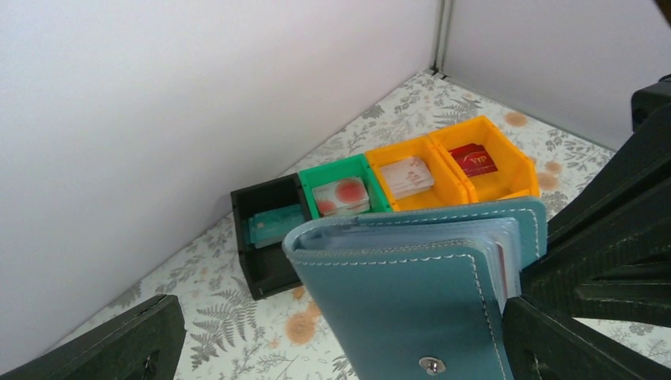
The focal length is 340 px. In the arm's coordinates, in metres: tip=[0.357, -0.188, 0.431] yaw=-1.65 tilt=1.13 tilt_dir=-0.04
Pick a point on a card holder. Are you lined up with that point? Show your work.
Card holder: pixel (403, 292)
Where the gripper would land, going straight down: (349, 333)
Error right in the picture ≈ 0.018 m
Error up in the picture ≈ 0.005 m
Picture right, in the arm's axes = (cos(yaw), sin(yaw)) = (cos(-1.65), sin(-1.65)) = (-0.079, -0.997)
Picture up, in the arm's axes = (-sin(yaw), cos(yaw)) = (0.997, -0.079)
Move = error right * picture right + error up * picture up = 0.018 * (-0.079, -0.997) + 0.005 * (0.997, -0.079) = (0.004, -0.018) m
Goal = tip + move = (0.357, -0.188) + (0.004, -0.018) = (0.361, -0.206) m
Distance to move = sqrt(0.004^2 + (-0.018)^2) = 0.018 m
Lined up (within 0.02 m)? 0.018 < 0.02, so yes
